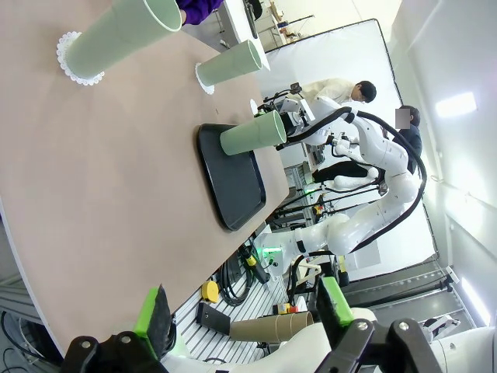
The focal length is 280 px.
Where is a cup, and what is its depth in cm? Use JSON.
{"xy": [265, 131], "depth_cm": 65.2}
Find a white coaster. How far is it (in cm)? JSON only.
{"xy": [67, 38], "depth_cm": 30.3}
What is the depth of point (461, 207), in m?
3.417
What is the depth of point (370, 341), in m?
0.085
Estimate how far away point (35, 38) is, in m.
0.251
